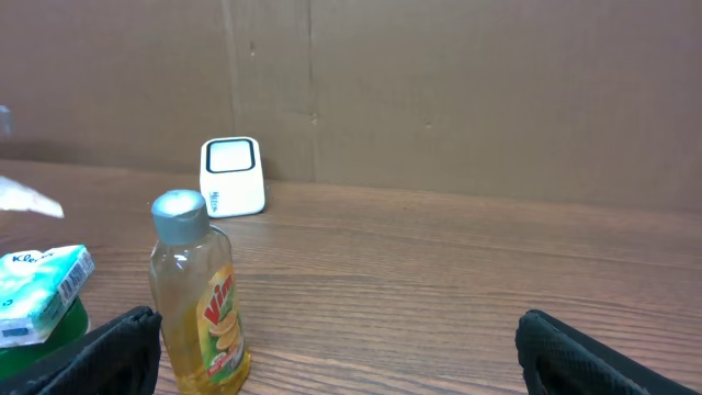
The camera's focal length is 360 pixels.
From the wrist camera's point of view, how high or low is the green-lidded jar at (18, 357) relative to the gripper's aim? (Unit: metres) down by 0.109
Along the approach vector, what's the offset from the TCP to the green-lidded jar at (18, 357)? (Unit: metres) Number only. 0.083
How close are the fingertips to the teal packet at (42, 275), distance-wise? (Unit: metres) Number only. 0.244
What is the remaining forward travel for the fingers to reach the yellow bottle at (193, 290)? (Unit: metres) Number only. 0.108
State whether the green-lidded jar at (18, 357) appears left or right of the gripper. left
Which way must you shift to be aligned with the yellow bottle at (193, 290): left or right? left
